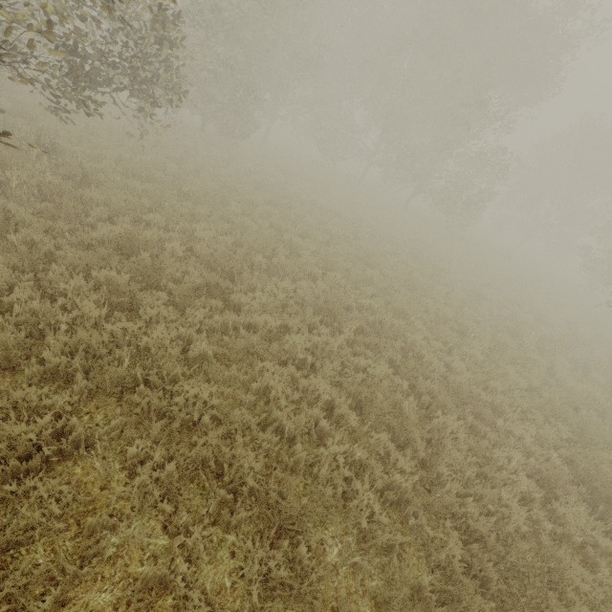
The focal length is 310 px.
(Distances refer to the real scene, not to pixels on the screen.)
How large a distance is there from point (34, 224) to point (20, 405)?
13.5 feet

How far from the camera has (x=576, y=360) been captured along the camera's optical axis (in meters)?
11.3

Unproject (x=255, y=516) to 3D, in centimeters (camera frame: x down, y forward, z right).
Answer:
(250, 362, -59)

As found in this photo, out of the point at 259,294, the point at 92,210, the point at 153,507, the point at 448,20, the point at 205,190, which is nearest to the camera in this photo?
the point at 153,507

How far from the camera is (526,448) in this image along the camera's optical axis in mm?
6031

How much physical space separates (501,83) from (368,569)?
25.0m

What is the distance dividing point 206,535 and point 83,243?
6238 mm

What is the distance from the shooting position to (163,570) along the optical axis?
2.72 m

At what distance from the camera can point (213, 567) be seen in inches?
123

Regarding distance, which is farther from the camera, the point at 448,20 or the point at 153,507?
the point at 448,20

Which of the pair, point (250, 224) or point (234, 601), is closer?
point (234, 601)

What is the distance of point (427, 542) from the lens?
4090 mm

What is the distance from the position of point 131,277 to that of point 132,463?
3.69 m

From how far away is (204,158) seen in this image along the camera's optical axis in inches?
620

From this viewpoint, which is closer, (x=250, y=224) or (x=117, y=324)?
(x=117, y=324)

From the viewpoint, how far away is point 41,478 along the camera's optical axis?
3217 millimetres

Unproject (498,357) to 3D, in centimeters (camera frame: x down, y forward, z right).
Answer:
(141, 845, 532)

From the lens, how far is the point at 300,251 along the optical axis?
10.0 meters

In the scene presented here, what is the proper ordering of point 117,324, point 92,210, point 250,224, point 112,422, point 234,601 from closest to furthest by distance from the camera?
1. point 234,601
2. point 112,422
3. point 117,324
4. point 92,210
5. point 250,224

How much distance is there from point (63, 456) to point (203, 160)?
14.3 m

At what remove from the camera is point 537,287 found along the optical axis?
18.5 metres
